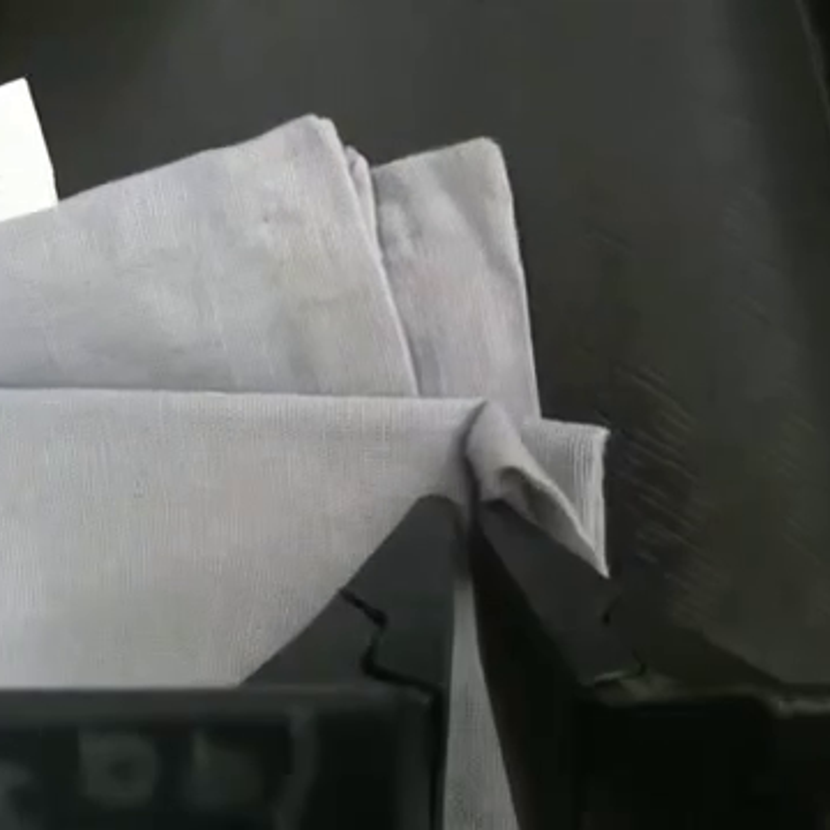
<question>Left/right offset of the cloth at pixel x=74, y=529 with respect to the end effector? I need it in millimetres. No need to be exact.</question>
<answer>60 mm left</answer>
